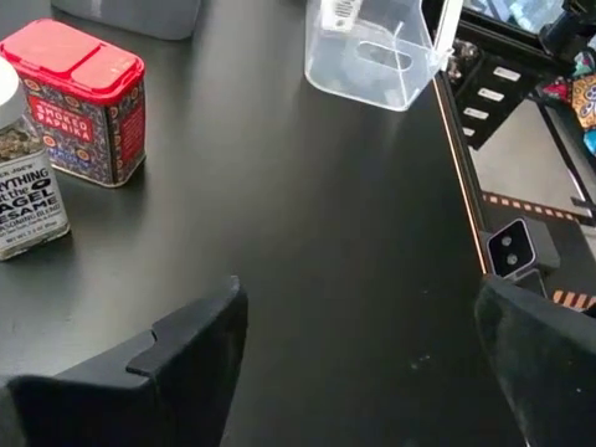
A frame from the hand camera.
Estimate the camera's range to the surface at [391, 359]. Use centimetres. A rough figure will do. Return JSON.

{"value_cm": 27}

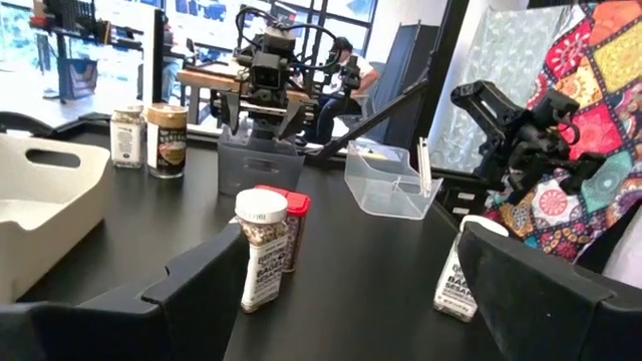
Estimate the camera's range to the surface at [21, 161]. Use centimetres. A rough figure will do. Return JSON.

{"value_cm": 37}

